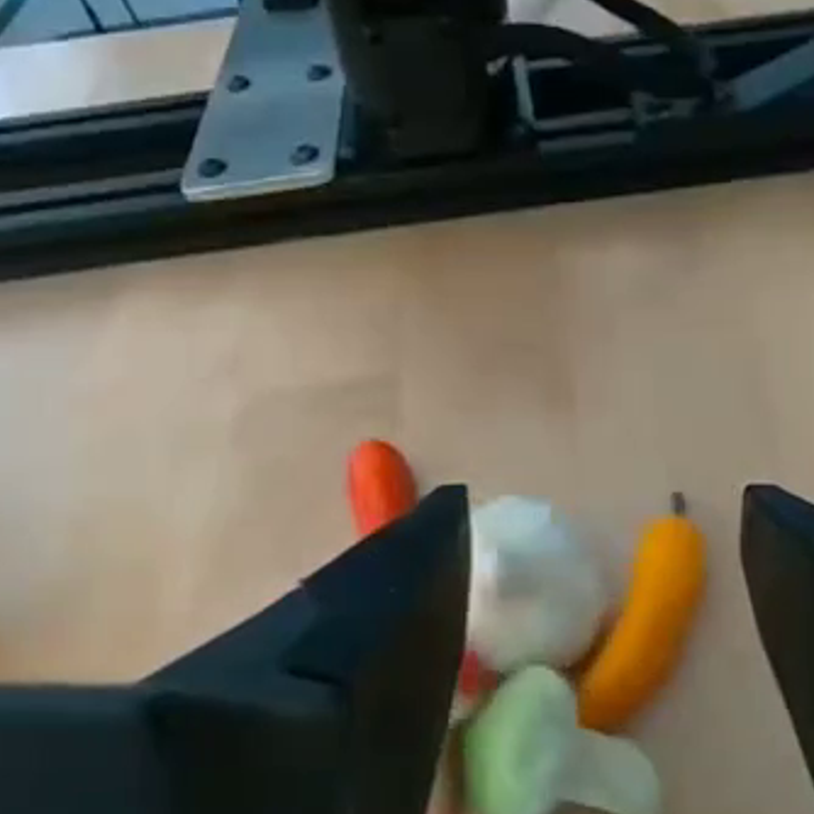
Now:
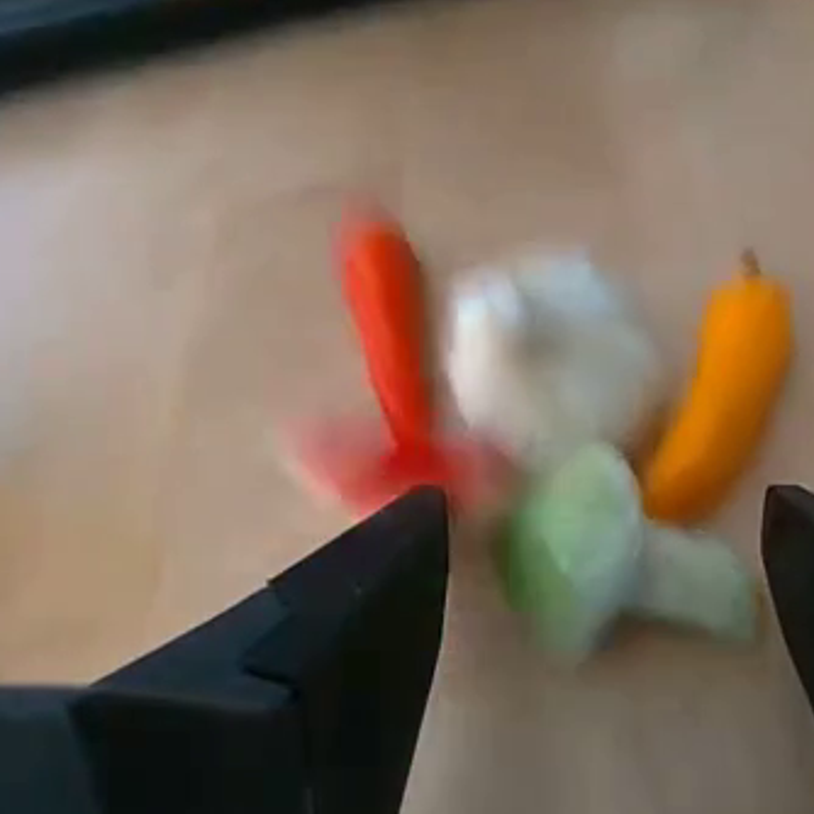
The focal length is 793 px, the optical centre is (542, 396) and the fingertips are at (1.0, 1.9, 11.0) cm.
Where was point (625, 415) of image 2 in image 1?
[569, 638]
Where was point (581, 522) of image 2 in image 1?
[533, 733]
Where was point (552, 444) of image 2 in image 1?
[509, 659]
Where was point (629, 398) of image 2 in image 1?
[573, 624]
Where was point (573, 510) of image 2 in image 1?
[519, 725]
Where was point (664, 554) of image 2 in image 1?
[593, 755]
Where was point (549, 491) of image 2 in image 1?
[499, 708]
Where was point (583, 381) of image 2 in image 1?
[538, 610]
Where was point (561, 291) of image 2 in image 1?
[527, 536]
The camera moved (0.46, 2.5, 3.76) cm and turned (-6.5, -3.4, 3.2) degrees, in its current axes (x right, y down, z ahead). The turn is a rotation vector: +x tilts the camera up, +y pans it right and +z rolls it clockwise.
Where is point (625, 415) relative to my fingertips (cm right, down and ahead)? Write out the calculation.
In image 1: (569, 638)
Lens distortion: small
With the camera's turn undone = (569, 638) rotated by (6.5, 3.4, -3.2) degrees = (626, 540)
Disparity in y = 540 − 415 = 125 px
Pixels from centre = 540 − 396 = 144 px
Depth = (focal length × move down − pixels from centre × move ahead) ÷ disparity = (793 × 2.5 − 144 × 3.76) ÷ 125 = (1982.5 − 541.44) ÷ 125 = 1441.06 ÷ 125 = 11.5 cm
Right of the camera = (x − centre x) × depth ÷ focal length = (625 − 542) × 11.5 ÷ 793 = 1.2 cm
Down from the camera = (y − centre y) × depth ÷ focal length = (415 − 396) × 11.5 ÷ 793 = 0.3 cm
Offset = (right, down, depth) − fingertips = (1.2, 0.3, 11.5) − (1.0, 1.9, 11.0) = (0.2, -1.6, 0.5) cm
Would closing now pinch that exact spot? maybe
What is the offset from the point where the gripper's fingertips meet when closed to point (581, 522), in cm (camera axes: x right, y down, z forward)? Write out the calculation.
In image 1: (533, 733)
Lens distortion: small
With the camera's turn undone = (533, 733) rotated by (6.5, 3.4, -3.2) degrees = (595, 630)
Disparity in y = 630 − 522 = 108 px
Pixels from centre = 630 − 396 = 234 px
Depth = (focal length × move down − pixels from centre × move ahead) ÷ disparity = (793 × 2.5 − 234 × 3.76) ÷ 108 = (1982.5 − 879.84) ÷ 108 = 1102.66 ÷ 108 = 10.2 cm
Right of the camera = (x − centre x) × depth ÷ focal length = (581 − 542) × 10.2 ÷ 793 = 0.5 cm
Down from the camera = (y − centre y) × depth ÷ focal length = (522 − 396) × 10.2 ÷ 793 = 1.6 cm
Offset = (right, down, depth) − fingertips = (0.5, 1.6, 10.2) − (1.0, 1.9, 11.0) = (-0.5, -0.3, -0.8) cm
Would closing now pinch that exact spot? yes
